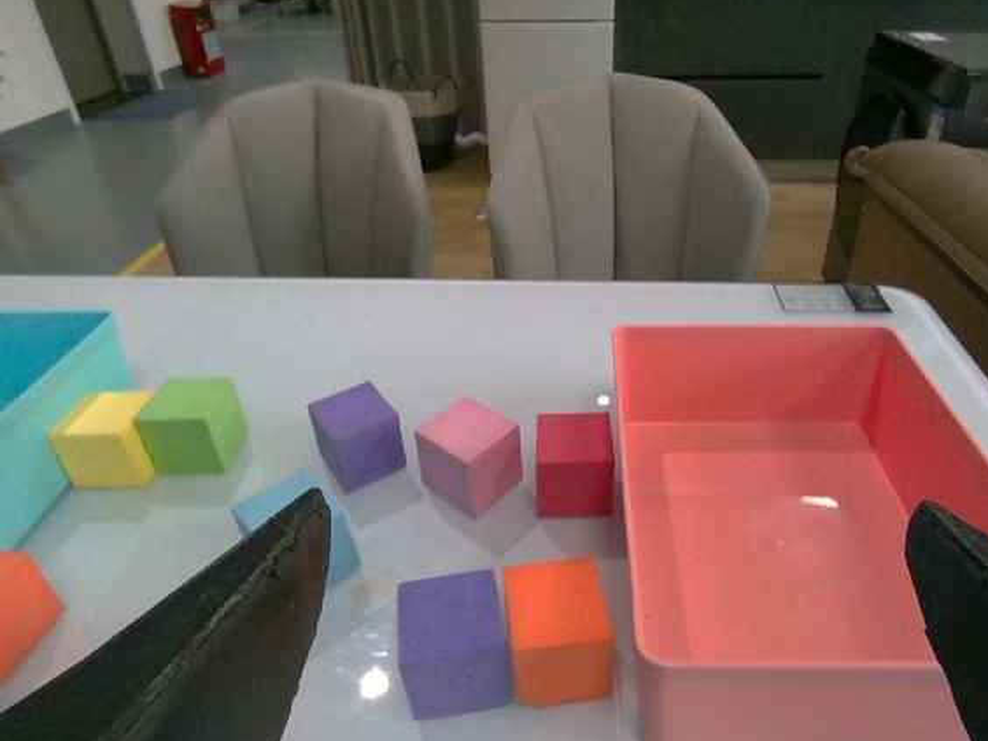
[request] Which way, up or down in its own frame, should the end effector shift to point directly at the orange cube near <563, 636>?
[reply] Down.
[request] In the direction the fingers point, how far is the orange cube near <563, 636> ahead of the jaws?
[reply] 0.194 m.
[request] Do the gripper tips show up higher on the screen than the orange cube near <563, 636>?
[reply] Yes.
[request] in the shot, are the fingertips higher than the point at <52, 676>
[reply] Yes.
